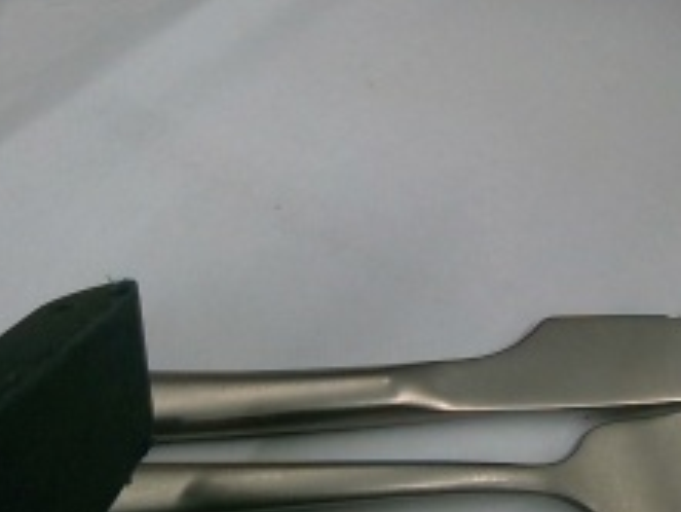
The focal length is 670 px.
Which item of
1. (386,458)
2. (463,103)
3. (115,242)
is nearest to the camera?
(386,458)

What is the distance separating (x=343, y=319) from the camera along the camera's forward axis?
0.138 m

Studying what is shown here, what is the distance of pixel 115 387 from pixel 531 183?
117 mm

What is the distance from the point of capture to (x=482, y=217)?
157mm

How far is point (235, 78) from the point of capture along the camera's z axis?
7.28 inches

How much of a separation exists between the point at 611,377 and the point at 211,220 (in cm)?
9.2

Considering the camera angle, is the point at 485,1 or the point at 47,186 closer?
the point at 47,186

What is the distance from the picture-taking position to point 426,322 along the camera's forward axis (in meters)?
0.138

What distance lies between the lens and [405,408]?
0.123 m

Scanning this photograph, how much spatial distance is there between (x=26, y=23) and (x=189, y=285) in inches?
4.11

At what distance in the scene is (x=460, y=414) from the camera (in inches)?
4.84

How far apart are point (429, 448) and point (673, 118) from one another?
4.92 inches

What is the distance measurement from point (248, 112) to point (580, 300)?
0.096 m

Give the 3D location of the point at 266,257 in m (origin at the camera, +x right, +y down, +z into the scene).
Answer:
(-0.015, 0.000, 0.148)

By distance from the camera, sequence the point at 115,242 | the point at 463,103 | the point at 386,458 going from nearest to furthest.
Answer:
the point at 386,458
the point at 115,242
the point at 463,103

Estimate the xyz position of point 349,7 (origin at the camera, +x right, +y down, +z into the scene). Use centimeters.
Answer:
(0.4, -7.7, 20.8)

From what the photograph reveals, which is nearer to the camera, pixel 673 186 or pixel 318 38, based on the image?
pixel 673 186

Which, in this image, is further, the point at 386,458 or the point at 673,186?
the point at 673,186

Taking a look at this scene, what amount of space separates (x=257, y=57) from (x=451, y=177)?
2.65 inches

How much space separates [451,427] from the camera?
4.87 inches

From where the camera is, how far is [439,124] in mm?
177

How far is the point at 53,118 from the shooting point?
172 mm

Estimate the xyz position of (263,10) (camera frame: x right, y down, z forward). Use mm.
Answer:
(-22, -74, 205)
